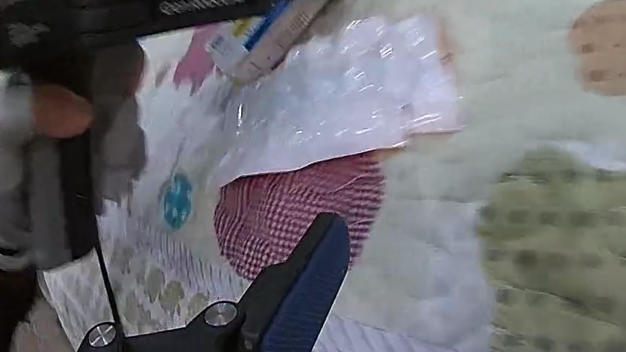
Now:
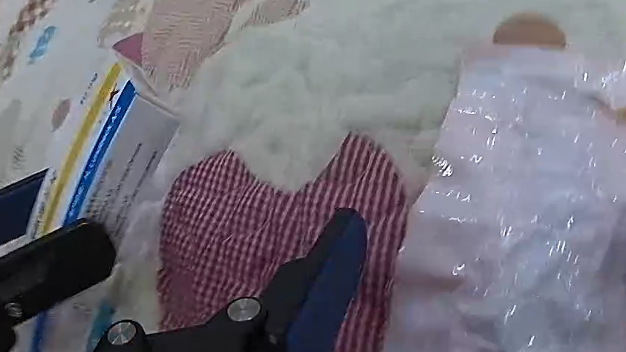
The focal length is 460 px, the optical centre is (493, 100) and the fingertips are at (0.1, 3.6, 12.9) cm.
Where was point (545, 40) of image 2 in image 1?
out of view
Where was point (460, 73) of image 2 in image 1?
out of view
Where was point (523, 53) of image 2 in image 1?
out of view
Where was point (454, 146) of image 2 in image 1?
[412, 39]
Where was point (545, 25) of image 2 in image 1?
out of view
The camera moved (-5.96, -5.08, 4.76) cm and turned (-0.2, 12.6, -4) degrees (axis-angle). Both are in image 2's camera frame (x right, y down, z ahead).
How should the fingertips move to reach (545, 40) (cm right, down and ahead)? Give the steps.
In image 1: out of view, so can't triangulate
Depth by eye ≈ 16.1 cm
Right of the camera = (x − centre x) × depth ÷ focal length = (545 − 493) × 16.1 ÷ 460 = 1.8 cm
Down from the camera = (y − centre y) × depth ÷ focal length = (40 − 100) × 16.1 ÷ 460 = -2.1 cm
From the fingertips = (right, down, depth) − fingertips = (1.8, -2.1, 16.1) − (0.1, 3.6, 12.9) = (1.7, -5.7, 3.2) cm
Would the fingertips close on that exact spot? no
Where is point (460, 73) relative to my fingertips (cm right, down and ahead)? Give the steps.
In image 1: out of view, so can't triangulate
Depth by eye ≈ 15.8 cm
Right of the camera = (x − centre x) × depth ÷ focal length = (460 − 493) × 15.8 ÷ 460 = -1.1 cm
Down from the camera = (y − centre y) × depth ÷ focal length = (73 − 100) × 15.8 ÷ 460 = -0.9 cm
From the fingertips = (right, down, depth) − fingertips = (-1.1, -0.9, 15.8) − (0.1, 3.6, 12.9) = (-1.2, -4.5, 2.9) cm
Would the fingertips close on that exact spot? no
